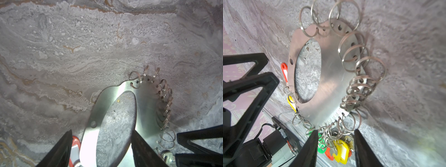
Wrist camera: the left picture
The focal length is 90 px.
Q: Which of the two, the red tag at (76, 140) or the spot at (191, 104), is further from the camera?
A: the spot at (191, 104)
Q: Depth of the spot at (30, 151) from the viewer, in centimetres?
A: 10.4cm
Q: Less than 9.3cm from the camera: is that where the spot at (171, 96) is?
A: nope
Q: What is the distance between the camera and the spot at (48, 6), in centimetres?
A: 10.2cm
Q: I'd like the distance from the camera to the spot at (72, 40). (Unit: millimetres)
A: 113mm
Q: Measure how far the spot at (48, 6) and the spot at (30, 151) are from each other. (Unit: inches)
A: 6.4in
